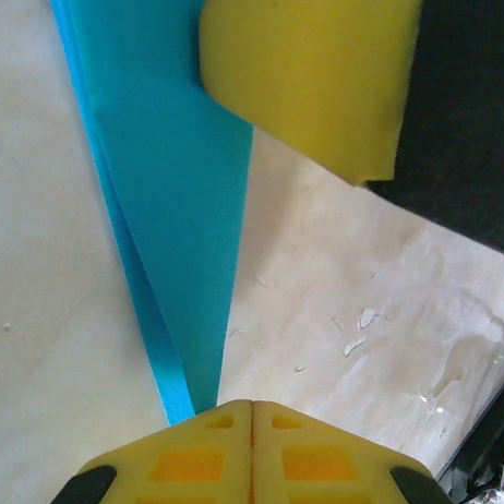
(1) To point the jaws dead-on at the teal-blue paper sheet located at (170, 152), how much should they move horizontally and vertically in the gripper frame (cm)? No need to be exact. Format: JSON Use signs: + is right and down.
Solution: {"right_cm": -1, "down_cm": -6}
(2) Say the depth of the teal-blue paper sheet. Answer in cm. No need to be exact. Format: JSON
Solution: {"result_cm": 7}
